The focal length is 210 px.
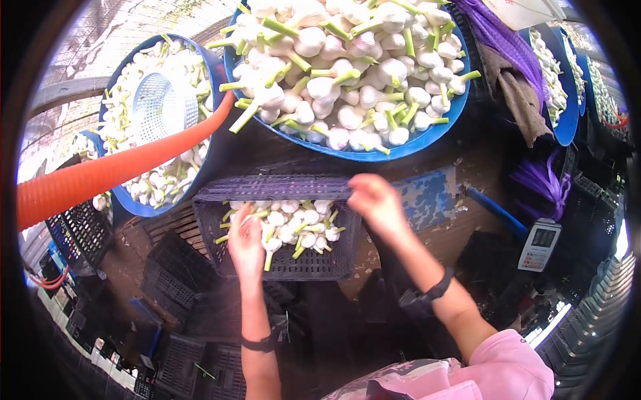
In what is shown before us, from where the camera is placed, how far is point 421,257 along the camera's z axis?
310 millimetres

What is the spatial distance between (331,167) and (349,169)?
0.067 meters

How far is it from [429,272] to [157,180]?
764 millimetres

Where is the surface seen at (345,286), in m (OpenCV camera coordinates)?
(0.101, 0.516, 1.215)

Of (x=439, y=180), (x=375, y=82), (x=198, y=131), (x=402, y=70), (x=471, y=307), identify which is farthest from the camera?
(x=439, y=180)

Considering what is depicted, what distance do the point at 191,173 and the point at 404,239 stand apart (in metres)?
0.559

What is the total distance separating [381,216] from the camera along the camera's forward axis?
0.328 metres

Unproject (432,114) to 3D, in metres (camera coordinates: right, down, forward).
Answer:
(0.274, -0.240, 0.459)

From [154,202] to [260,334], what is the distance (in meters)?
0.580

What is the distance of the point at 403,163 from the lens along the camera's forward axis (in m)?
0.955

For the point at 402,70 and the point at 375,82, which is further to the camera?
the point at 375,82

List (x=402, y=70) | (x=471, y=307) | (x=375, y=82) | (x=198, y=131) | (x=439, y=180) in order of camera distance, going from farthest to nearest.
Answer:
(x=439, y=180) → (x=375, y=82) → (x=402, y=70) → (x=471, y=307) → (x=198, y=131)

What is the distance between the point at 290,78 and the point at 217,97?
17.6cm

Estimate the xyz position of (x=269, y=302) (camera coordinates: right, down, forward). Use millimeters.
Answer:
(-290, 473, 884)

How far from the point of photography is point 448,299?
0.295m

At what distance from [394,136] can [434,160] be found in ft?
3.319

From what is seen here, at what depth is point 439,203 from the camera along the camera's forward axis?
37.42 inches

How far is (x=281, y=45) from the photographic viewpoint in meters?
0.285

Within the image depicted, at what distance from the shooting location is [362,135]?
49.6 centimetres

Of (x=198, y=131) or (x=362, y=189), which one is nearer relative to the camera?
(x=198, y=131)

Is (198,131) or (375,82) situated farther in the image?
(375,82)

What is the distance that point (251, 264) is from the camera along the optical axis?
30.6 cm

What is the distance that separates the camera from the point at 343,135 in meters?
0.489
